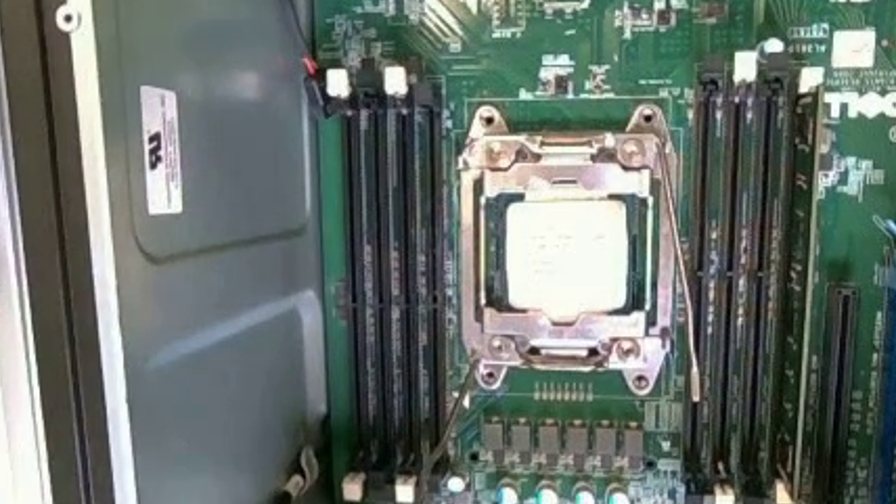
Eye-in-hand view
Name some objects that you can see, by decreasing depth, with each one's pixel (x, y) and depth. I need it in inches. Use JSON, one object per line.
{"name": "black RAM slot", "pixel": [388, 262], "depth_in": 12.1}
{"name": "black RAM slot", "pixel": [365, 241], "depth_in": 12.1}
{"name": "black RAM slot", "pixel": [409, 252], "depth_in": 11.9}
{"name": "black RAM slot", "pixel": [432, 113], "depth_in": 11.5}
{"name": "black RAM slot", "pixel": [754, 155], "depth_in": 11.0}
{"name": "black RAM slot", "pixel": [737, 180], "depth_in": 11.0}
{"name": "black RAM slot", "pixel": [708, 128], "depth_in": 10.9}
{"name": "black RAM slot", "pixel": [777, 86], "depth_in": 10.4}

